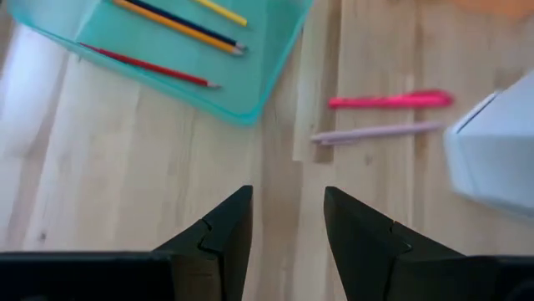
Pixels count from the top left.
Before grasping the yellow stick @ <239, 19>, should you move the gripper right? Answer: No.
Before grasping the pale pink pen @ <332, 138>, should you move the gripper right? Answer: Yes.
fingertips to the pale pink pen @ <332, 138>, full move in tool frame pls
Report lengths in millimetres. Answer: You'd move 60 millimeters right, 32 millimeters down and 191 millimeters forward.
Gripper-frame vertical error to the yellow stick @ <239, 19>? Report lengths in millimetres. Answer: Move 94 millimeters up.
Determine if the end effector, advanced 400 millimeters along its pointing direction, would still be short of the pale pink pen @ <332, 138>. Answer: No.
